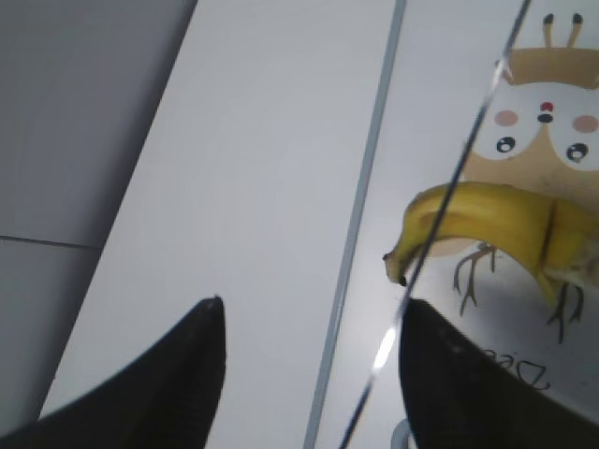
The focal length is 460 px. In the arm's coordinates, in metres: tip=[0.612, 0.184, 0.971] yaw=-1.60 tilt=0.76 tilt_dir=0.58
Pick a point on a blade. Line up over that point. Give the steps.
Blade: pixel (386, 346)
Spot straight below the gripper: (456, 332)
Offset right in the picture ≈ -0.047 m
Offset up in the picture ≈ -0.010 m
Picture right, in the arm's axes = (cos(yaw), sin(yaw)) = (cos(-1.60), sin(-1.60)) = (-0.029, -1.000)
Picture up, in the arm's axes = (-sin(yaw), cos(yaw)) = (1.000, -0.029)
Move = offset right × picture right + offset up × picture up = -0.047 × (-0.029, -1.000) + (-0.010) × (1.000, -0.029) = (-0.009, 0.047) m
Target = tip + move = (0.612, 0.184) + (-0.009, 0.047) = (0.603, 0.231) m
Distance to move = √((-0.009)² + 0.047²) = 0.048 m
Lined up before moving (within 0.02 m)? 0.048 ≥ 0.02, so no
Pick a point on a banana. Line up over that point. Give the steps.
Banana: pixel (547, 233)
Spot straight below the gripper: (456, 332)
Offset right in the picture ≈ 0.056 m
Offset up in the picture ≈ 0.054 m
Picture right, in the arm's axes = (cos(yaw), sin(yaw)) = (cos(-1.60), sin(-1.60)) = (-0.029, -1.000)
Picture up, in the arm's axes = (-sin(yaw), cos(yaw)) = (1.000, -0.029)
Move = offset right × picture right + offset up × picture up = 0.056 × (-0.029, -1.000) + 0.054 × (1.000, -0.029) = (0.052, -0.058) m
Target = tip + move = (0.612, 0.184) + (0.052, -0.058) = (0.664, 0.126) m
Distance to move = √(0.052² + (-0.058)²) = 0.078 m
Lined up before moving (within 0.02 m)? 0.078 ≥ 0.02, so no
